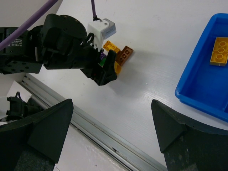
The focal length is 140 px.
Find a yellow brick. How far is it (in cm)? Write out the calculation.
Position in the image: (218, 51)
Opposite edges: (218, 65), (221, 37)
Apparent span = sqrt((221 - 218)**2 + (65 - 37)**2) = 28 px
Actual span ~ 6.8 cm
Distance = focal length * actual span / apparent span = 140 * 6.8 / 28 = 34.0 cm
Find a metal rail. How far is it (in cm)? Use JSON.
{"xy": [107, 139], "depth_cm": 42.7}
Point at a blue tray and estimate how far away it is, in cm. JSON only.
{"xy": [199, 89], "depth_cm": 34.0}
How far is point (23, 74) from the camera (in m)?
0.743
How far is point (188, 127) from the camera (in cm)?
7.6
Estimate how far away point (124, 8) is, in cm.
51.6
